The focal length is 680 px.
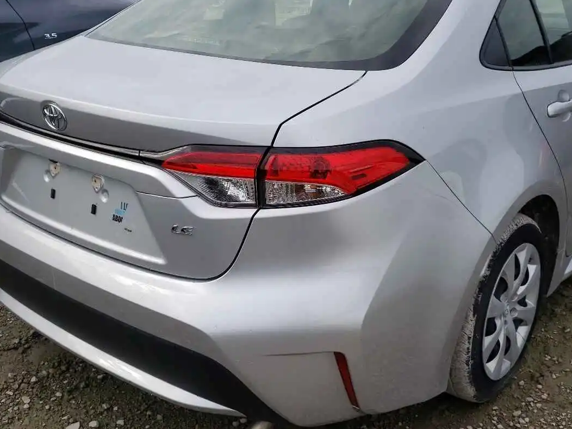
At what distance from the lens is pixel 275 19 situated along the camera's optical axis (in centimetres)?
233

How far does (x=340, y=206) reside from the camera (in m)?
1.66

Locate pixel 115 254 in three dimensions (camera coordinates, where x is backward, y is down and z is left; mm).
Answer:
(-1911, 108, 465)

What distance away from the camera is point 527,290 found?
2.39m

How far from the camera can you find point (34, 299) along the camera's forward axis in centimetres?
220

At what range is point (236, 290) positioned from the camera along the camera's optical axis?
1.73 meters

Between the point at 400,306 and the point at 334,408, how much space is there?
338 millimetres

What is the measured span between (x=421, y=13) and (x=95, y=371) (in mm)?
1754

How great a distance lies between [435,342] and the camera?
1.93 meters

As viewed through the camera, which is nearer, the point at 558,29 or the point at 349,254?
the point at 349,254

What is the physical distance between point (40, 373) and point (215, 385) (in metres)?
1.11

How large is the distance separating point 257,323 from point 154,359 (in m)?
0.35

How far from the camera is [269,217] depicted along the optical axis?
1.67m

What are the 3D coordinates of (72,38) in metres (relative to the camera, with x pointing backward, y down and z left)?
(-2.60, -0.66, 0.80)

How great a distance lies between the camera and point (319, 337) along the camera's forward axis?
1.71m

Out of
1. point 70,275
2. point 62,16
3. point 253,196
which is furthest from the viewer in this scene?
point 62,16

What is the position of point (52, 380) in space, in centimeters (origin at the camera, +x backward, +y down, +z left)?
(-260, 61, 86)

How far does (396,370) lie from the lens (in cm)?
187

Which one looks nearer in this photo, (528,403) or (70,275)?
(70,275)

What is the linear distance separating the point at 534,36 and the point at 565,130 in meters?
0.36

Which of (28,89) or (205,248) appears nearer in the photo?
(205,248)

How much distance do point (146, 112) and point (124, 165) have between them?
0.50ft

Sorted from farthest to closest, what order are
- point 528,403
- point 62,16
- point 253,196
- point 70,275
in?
point 62,16 > point 528,403 > point 70,275 > point 253,196
